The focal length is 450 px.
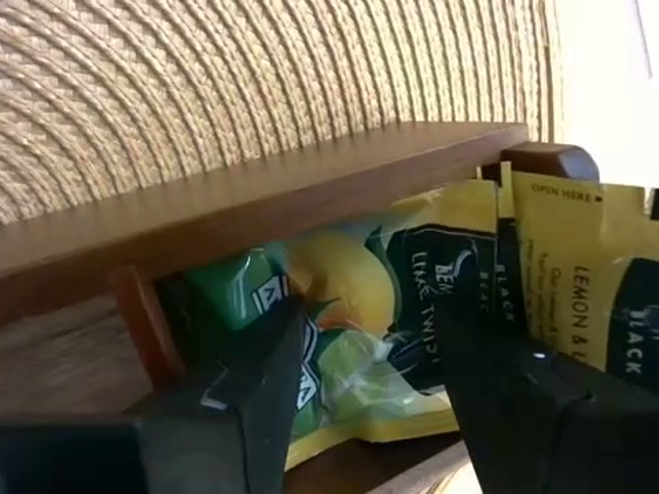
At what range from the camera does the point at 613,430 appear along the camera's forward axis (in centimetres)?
4.9

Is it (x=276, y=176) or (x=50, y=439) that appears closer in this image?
(x=50, y=439)

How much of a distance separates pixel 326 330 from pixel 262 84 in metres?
0.063

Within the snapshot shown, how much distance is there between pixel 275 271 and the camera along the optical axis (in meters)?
0.099

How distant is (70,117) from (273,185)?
0.166 feet

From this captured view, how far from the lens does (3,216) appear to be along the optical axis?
0.102 meters

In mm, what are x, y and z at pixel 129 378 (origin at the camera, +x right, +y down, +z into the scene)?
(-51, 34, 115)

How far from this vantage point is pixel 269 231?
8.5 centimetres

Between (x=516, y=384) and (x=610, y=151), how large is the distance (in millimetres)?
132

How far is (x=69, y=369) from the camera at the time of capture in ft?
0.358

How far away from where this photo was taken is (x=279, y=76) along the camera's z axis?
114mm

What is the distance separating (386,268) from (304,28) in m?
0.064

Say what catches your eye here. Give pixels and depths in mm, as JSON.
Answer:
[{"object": "brown wooden box", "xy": [240, 206], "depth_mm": 82}]

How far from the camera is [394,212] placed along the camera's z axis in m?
0.101

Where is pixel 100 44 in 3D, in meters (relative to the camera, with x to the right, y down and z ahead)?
(-0.050, -0.044, 0.098)

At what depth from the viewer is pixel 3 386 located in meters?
0.105

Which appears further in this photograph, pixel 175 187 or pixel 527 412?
pixel 175 187

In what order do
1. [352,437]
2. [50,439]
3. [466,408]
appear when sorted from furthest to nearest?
[352,437]
[466,408]
[50,439]
